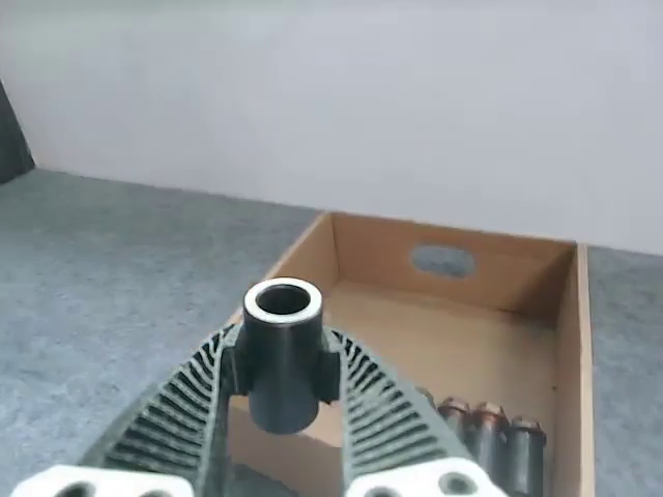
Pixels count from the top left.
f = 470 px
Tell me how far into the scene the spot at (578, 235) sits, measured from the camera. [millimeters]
421 mm

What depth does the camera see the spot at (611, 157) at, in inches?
14.8 in

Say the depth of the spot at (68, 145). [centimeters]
65.8 cm

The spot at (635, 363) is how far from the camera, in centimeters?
30.7 cm

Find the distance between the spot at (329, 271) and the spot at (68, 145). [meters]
0.489 m

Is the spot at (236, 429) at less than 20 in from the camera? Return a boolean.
true

